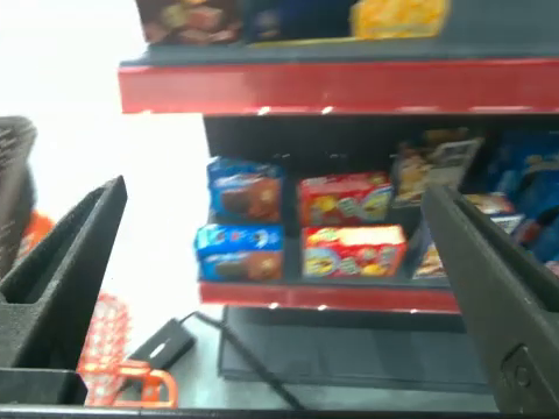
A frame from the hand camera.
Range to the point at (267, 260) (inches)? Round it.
23 inches

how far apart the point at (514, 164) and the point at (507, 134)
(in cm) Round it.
5 centimeters

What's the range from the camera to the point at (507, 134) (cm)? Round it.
65 centimeters

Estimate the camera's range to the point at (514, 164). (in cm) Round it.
64 centimeters

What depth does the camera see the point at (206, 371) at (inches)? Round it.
37 inches

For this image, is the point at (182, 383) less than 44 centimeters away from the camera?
no

